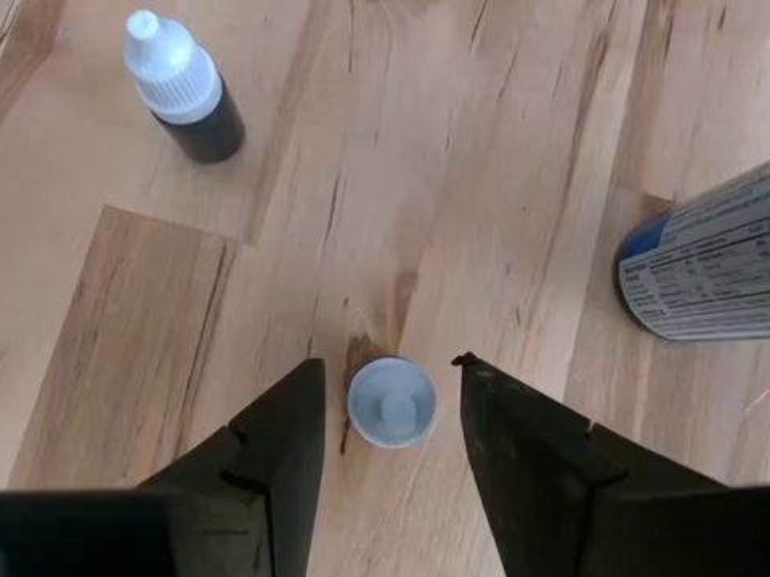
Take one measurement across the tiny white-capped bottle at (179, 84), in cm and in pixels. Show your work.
Physical size ~ 1.7 cm
Opposite edges: (145, 103), (213, 67)
Apparent size = sqrt((213 - 145)**2 + (103 - 67)**2) = 77 px
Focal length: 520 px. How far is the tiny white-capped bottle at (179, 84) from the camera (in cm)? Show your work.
Depth = focal length * physical size / apparent size = 520 * 1.7 / 77 = 11.5 cm
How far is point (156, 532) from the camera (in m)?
0.04
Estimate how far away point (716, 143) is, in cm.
14.2
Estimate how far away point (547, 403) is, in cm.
8.3
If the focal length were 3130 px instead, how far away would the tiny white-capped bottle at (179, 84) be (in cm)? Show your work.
Depth = focal length * physical size / apparent size = 3130 * 1.7 / 77 = 69.1 cm
